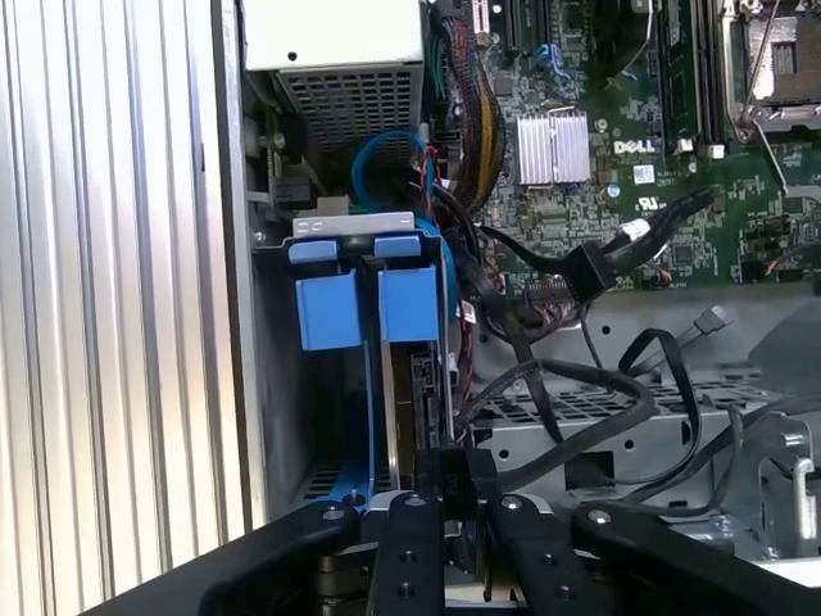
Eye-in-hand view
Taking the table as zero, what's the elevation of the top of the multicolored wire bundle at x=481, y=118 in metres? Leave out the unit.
0.098

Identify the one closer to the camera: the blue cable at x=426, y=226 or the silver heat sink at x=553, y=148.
blue cable

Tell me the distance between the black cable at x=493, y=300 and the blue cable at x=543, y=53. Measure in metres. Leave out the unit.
0.184

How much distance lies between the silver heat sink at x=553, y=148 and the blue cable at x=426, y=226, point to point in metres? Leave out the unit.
0.132

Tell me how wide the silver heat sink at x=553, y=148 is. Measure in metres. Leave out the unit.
0.044

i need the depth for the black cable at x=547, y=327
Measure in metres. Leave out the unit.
0.312

